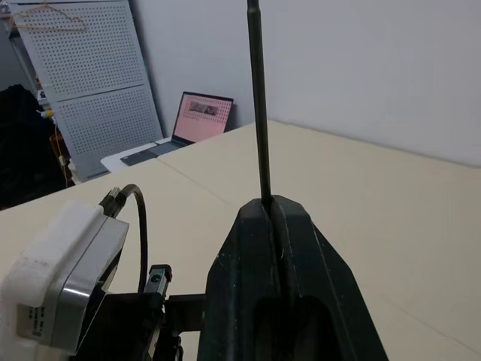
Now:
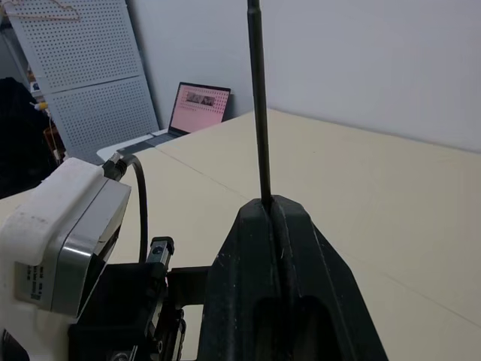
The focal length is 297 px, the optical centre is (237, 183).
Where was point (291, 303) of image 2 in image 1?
on the gripper
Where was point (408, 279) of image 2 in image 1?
[406, 299]
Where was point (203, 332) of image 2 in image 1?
on the gripper
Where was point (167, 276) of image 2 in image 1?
[164, 304]
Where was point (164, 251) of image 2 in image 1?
[162, 279]
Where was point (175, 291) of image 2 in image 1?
[172, 318]
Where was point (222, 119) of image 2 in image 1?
[225, 130]
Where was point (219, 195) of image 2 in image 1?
[219, 208]
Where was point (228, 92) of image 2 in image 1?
[231, 102]
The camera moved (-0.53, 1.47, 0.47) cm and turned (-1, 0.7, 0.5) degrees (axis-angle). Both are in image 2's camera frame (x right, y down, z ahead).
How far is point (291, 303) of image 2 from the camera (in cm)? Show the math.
Same point in image 1: it moves with the camera, so can't triangulate
Estimated depth ≈ 6.1 cm
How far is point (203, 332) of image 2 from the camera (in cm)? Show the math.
Same point in image 1: it moves with the camera, so can't triangulate
Estimated depth ≈ 5.7 cm
